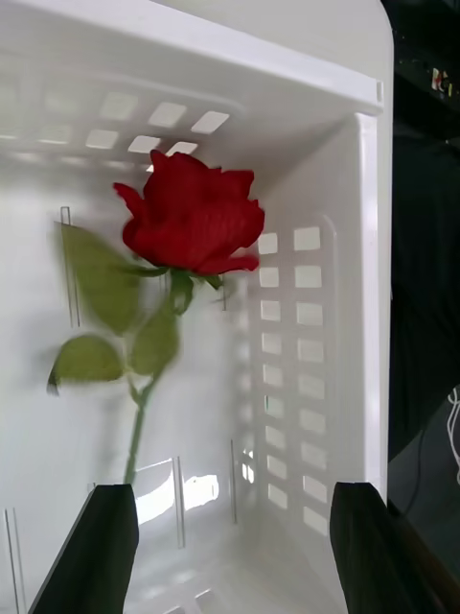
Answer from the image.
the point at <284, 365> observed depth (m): 0.27
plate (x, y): no plate in this image
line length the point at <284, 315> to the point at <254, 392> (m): 0.07
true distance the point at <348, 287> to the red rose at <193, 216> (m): 0.10
